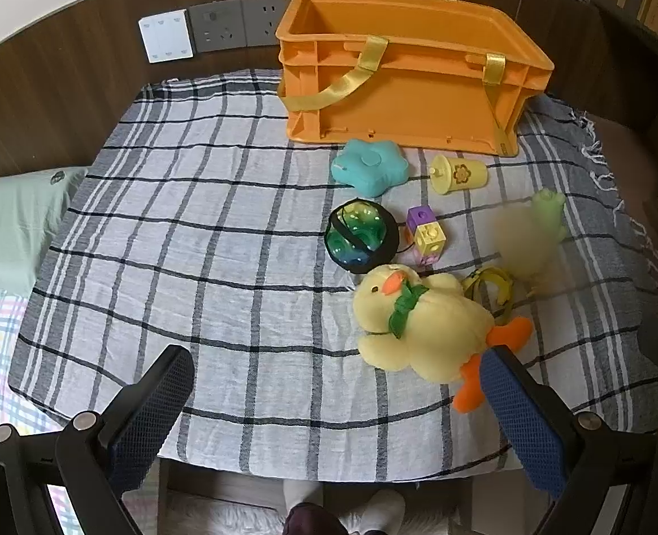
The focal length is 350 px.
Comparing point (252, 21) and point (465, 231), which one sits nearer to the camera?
point (465, 231)

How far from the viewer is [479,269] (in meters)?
0.288

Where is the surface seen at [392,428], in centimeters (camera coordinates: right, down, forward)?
(4.6, 11.9, 23.3)

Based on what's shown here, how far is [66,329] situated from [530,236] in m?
0.484

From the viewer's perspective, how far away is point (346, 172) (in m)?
0.343

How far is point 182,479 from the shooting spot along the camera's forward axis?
0.725 meters

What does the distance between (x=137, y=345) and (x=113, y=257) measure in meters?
0.110

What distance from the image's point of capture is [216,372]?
0.272 meters

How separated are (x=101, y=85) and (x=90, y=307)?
52.8cm

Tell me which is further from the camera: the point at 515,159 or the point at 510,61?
the point at 515,159

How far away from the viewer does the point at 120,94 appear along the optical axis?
1.844ft

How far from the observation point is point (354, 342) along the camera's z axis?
10.82 inches

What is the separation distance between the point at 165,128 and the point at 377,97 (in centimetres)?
30.1

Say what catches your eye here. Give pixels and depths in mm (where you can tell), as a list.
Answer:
- black-green ball [360, 236]
- yellow cup [459, 173]: 324 mm
- teal flower toy [369, 166]: 341 mm
- plaid cloth [205, 227]: 344 mm
- large plush duck [425, 320]
- orange crate [413, 91]: 316 mm

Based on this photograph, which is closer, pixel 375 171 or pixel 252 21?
pixel 375 171

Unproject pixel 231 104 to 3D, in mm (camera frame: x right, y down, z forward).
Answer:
(-140, -228, 442)

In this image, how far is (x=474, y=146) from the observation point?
14.06 inches

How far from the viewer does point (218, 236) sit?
0.338 m
